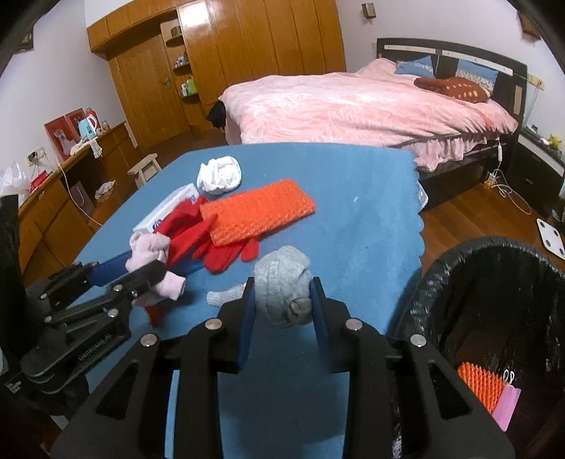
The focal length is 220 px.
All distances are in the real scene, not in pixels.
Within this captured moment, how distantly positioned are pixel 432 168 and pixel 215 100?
2.825 m

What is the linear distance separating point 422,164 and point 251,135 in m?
0.659

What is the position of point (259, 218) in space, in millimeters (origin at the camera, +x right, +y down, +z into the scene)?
(-27, -15, 239)

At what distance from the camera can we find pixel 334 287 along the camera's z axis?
0.193 m

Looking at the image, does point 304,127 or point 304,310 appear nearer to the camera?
point 304,310

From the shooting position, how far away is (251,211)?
242mm

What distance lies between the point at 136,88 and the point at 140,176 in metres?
2.265

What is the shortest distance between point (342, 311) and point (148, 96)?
3.872 metres

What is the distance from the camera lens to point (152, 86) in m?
2.351

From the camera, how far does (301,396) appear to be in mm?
126

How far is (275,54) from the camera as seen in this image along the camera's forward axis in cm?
228.5

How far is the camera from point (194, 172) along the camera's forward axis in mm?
438

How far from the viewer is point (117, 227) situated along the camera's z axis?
351 mm

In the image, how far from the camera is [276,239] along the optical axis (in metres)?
0.251

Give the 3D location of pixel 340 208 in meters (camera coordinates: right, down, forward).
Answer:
(0.073, -0.030, 0.271)

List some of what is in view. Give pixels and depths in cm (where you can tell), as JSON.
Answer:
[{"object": "pink bed", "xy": [353, 105], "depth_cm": 60.5}, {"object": "black-lined trash bin", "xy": [494, 289]}, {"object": "orange brush", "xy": [480, 385]}, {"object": "white crumpled wad", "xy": [220, 174], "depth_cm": 31.8}, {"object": "rolled grey sock", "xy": [282, 282], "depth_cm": 11.0}]

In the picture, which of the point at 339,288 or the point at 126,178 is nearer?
the point at 339,288

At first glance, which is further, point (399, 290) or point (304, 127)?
point (304, 127)
